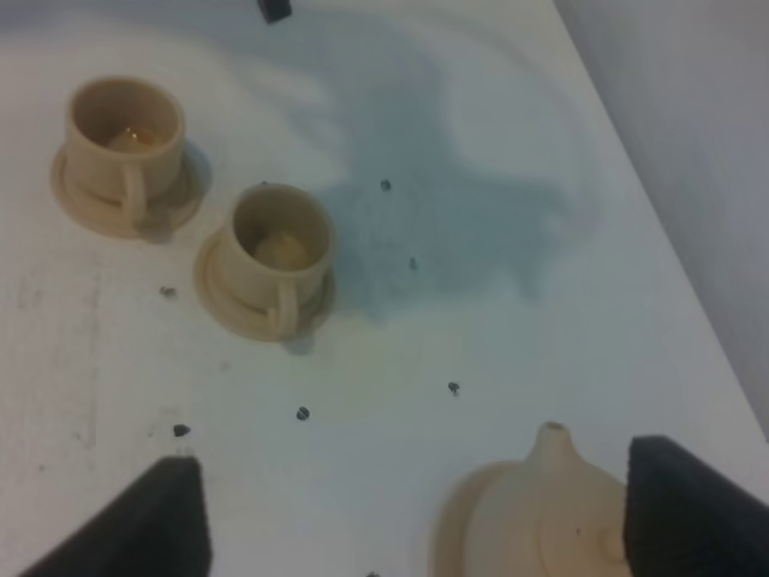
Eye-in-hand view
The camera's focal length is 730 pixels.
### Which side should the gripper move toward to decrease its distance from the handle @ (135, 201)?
left

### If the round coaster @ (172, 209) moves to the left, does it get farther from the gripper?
Yes.

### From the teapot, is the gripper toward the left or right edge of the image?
left

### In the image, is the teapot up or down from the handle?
down

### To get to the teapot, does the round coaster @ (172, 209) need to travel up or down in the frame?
down

